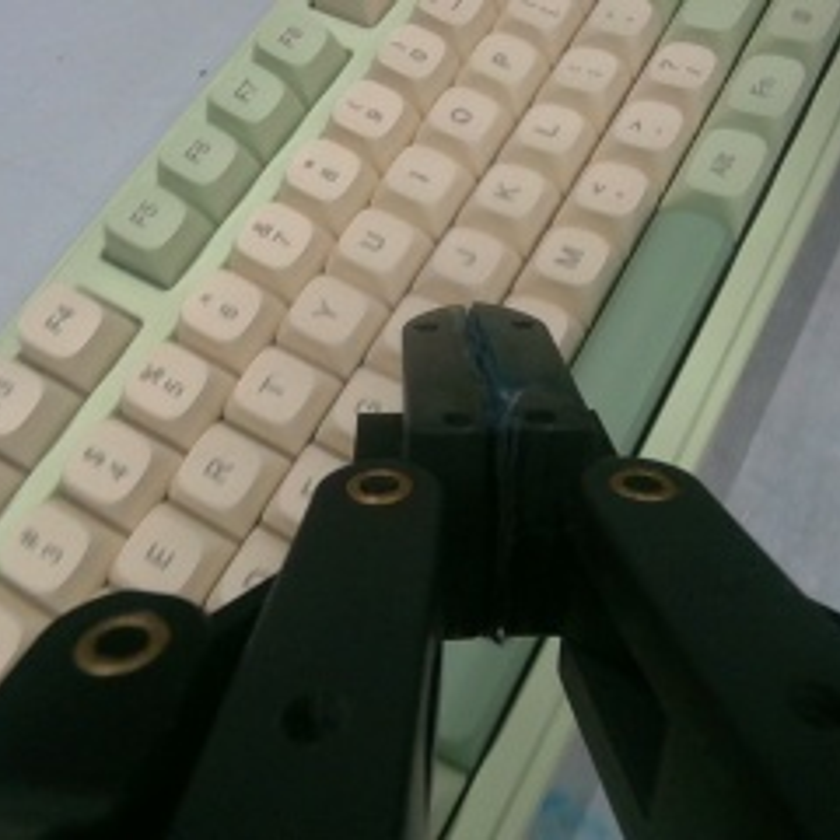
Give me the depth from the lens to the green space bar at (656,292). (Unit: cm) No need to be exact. 15
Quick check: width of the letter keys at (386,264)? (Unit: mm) 17
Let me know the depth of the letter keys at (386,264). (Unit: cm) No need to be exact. 16
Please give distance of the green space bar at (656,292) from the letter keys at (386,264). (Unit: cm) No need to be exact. 5
